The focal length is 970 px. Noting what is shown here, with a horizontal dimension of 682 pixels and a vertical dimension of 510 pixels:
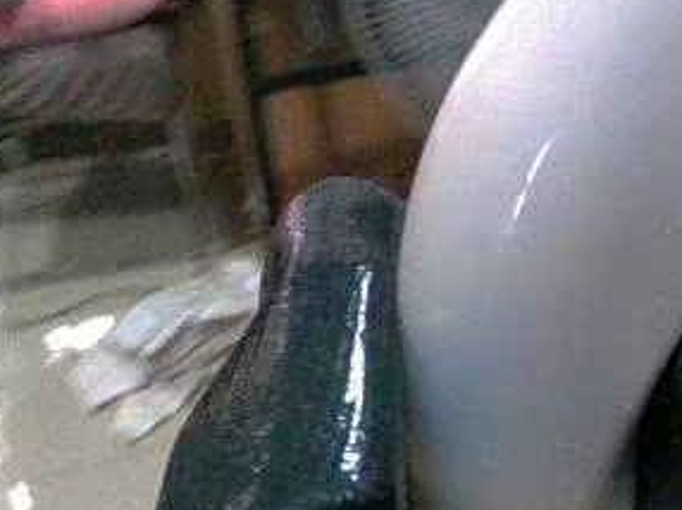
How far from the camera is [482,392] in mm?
68

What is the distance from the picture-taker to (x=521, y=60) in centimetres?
6.3

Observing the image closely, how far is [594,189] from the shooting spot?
0.060 m

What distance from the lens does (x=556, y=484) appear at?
0.233ft

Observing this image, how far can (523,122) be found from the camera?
0.062m

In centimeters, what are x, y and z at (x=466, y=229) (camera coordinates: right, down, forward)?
(0.9, -0.2, 6.5)

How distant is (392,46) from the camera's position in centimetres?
79.7

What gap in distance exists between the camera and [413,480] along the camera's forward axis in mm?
76

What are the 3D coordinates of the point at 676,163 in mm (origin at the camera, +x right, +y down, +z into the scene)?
(21, -6, 58)

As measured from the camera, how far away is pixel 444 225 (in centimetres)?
6.7

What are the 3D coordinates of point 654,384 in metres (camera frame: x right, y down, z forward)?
(0.022, 0.009, 0.069)

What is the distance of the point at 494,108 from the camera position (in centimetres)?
6.4
